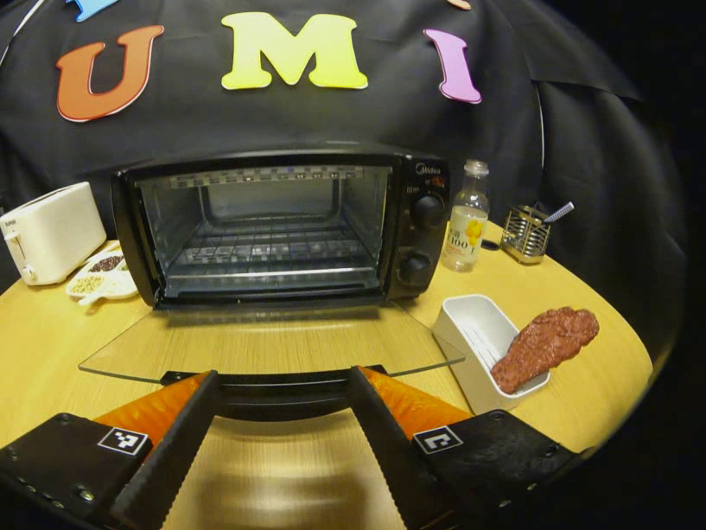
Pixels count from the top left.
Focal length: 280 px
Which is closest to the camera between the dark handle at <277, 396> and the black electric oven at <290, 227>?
the dark handle
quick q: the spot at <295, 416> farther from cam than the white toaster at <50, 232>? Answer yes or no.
no
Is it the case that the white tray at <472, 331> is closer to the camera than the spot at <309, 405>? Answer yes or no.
no
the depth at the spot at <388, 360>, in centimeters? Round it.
26 cm
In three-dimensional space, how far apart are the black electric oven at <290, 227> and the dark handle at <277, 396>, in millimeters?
318 mm
